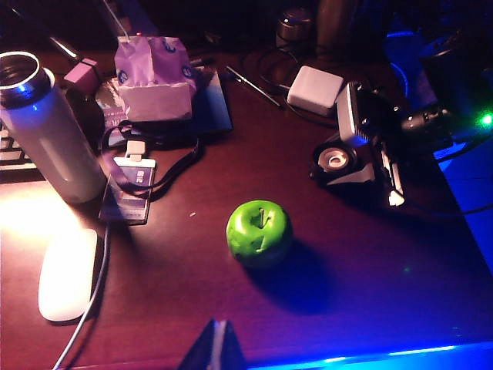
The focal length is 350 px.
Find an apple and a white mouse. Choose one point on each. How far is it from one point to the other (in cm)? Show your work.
Apple: at (259, 229), depth ~ 39.9 cm
White mouse: at (65, 277), depth ~ 41.3 cm
Difference across the image ~ 23.4 cm
Depth difference = 41.3 - 39.9 = 1.4 cm
Distance = sqrt(difference across the image**2 + depth difference**2) = sqrt(23.4**2 + 1.4**2) = 23.4 cm
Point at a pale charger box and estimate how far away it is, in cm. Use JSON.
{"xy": [313, 90], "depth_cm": 58.8}
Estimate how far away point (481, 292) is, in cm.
43.4
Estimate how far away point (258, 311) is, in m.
0.414
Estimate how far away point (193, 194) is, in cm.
50.1
